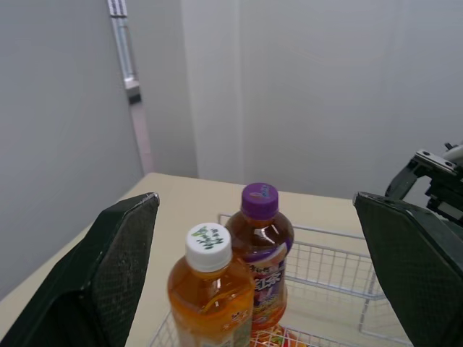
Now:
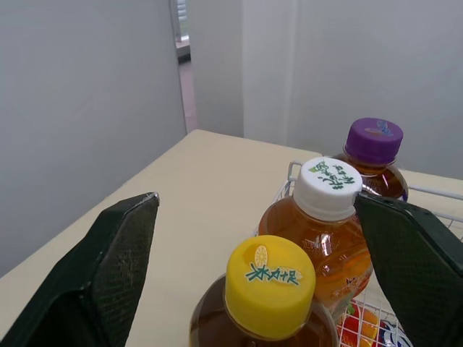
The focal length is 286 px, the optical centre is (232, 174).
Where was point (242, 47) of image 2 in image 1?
[190, 95]
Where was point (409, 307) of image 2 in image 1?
on the gripper
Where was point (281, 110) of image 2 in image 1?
[234, 148]
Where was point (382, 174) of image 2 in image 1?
[271, 224]
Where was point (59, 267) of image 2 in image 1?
on the gripper
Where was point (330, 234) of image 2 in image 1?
[218, 283]
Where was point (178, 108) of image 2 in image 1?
[134, 151]
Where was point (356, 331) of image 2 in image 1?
out of view
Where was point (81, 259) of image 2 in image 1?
on the gripper
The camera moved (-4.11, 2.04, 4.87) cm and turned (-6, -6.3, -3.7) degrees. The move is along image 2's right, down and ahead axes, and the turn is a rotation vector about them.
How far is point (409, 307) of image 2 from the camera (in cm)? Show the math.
Same point in image 1: it moves with the camera, so can't triangulate
Depth ≈ 7.1 cm
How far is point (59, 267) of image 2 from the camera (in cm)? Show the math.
Same point in image 1: it moves with the camera, so can't triangulate
Depth ≈ 6.0 cm
